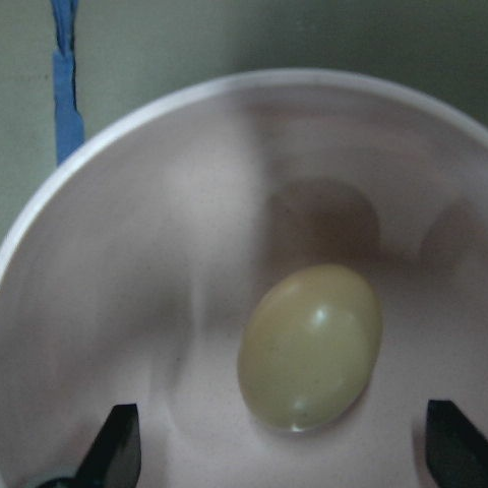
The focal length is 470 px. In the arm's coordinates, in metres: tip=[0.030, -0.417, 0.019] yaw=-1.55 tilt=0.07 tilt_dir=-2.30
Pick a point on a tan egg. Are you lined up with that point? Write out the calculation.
Tan egg: pixel (313, 332)
Spot straight below the gripper: (279, 414)
Error right in the picture ≈ 0.010 m
Error up in the picture ≈ 0.032 m
Picture right, in the arm's axes = (cos(yaw), sin(yaw)) = (cos(-1.55), sin(-1.55)) = (0.021, -1.000)
Picture up, in the arm's axes = (-sin(yaw), cos(yaw)) = (1.000, 0.021)
Move = error right × picture right + error up × picture up = 0.010 × (0.021, -1.000) + 0.032 × (1.000, 0.021) = (0.032, -0.009) m
Target = tip + move = (0.030, -0.417) + (0.032, -0.009) = (0.062, -0.426) m
Length of the move = √(0.032² + (-0.009)²) = 0.033 m
Lined up (within 0.02 m)? 0.033 ≥ 0.02, so no
